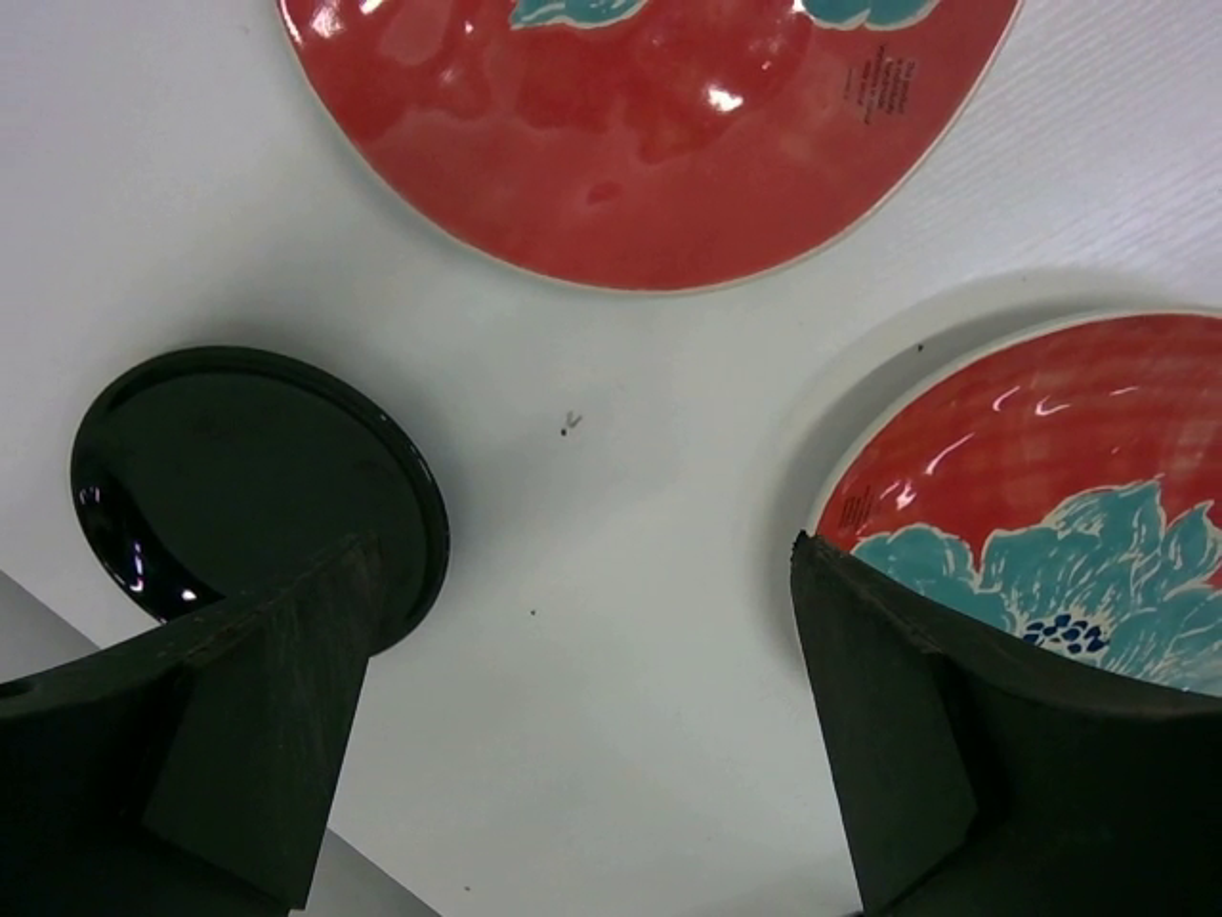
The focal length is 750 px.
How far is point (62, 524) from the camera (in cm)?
32.0
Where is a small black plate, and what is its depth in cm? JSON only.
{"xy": [226, 463], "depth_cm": 29.2}
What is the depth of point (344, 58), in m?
0.220
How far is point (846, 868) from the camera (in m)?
0.416
